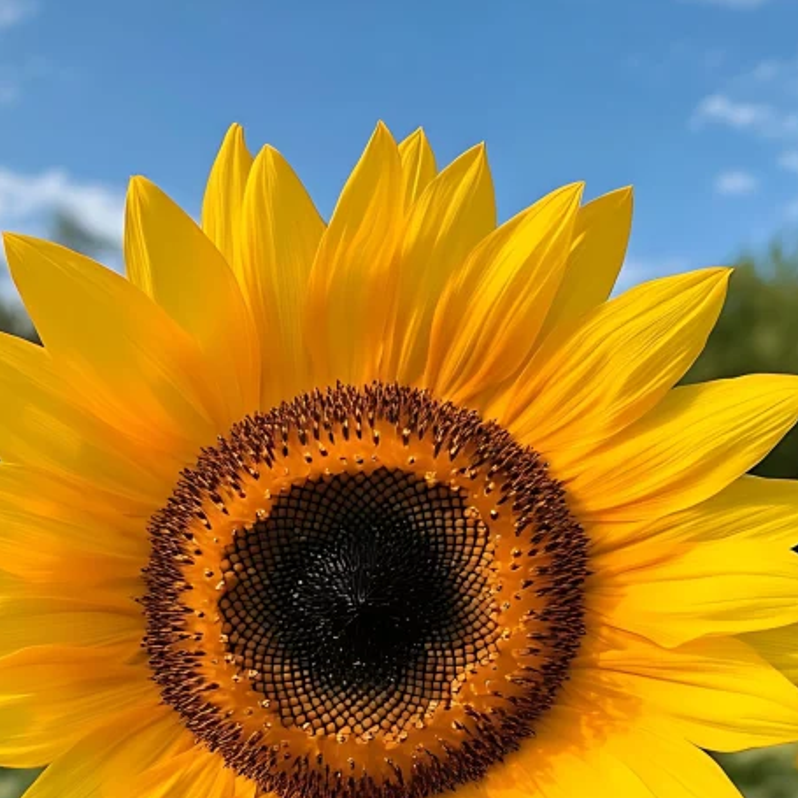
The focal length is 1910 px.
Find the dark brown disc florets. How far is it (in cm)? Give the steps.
Location: (362, 598)
Edge pixels: (151, 662), (579, 532)
Span in pixels = sqrt((579 - 151)**2 + (662 - 532)**2) = 447 px
Physical span ~ 8.0 cm
Distance = focal length * physical span / span in pixels = 1910 * 8.0 / 447 = 34.2 cm
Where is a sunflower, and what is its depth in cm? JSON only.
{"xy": [362, 576], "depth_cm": 34.3}
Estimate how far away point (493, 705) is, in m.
0.34
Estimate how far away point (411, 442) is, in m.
0.34
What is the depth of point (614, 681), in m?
0.34
